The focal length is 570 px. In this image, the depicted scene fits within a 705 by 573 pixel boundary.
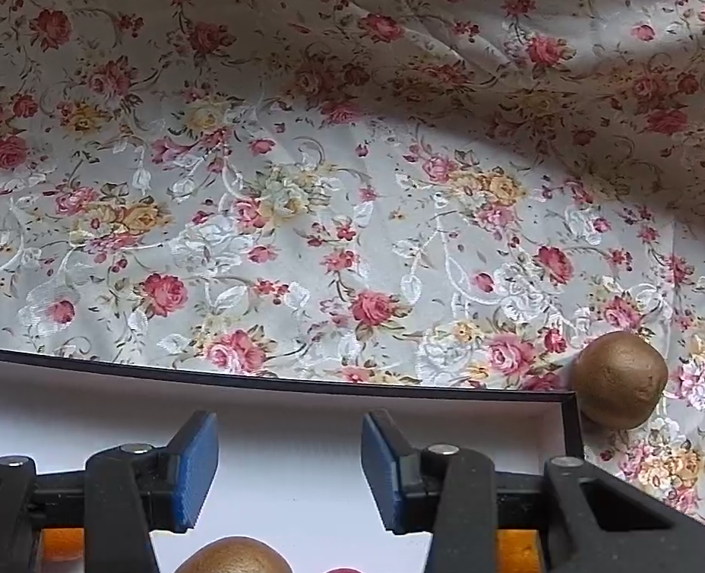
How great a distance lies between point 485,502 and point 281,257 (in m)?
0.239

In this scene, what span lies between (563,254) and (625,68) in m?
0.127

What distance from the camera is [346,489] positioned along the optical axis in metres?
0.252

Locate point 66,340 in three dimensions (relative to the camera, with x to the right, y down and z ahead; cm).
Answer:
(-14.7, 2.8, 26.5)

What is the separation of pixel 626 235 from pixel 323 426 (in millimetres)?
243

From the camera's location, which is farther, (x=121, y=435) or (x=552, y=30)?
(x=552, y=30)

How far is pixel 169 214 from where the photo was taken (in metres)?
0.313

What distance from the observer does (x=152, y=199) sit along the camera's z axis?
316 mm

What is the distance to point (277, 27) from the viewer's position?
1.125 ft

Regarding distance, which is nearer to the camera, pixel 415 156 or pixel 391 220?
pixel 391 220

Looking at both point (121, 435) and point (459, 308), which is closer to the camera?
point (121, 435)

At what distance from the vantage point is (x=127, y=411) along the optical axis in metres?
0.250

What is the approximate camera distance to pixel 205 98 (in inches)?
13.67

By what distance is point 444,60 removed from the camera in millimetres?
333

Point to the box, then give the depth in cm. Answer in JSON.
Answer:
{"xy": [45, 395], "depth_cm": 24.4}

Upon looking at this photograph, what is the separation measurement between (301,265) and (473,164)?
0.137m

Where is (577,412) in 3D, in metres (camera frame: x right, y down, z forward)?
(0.107, 0.058, 0.247)

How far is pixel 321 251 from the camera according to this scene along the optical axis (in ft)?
1.024
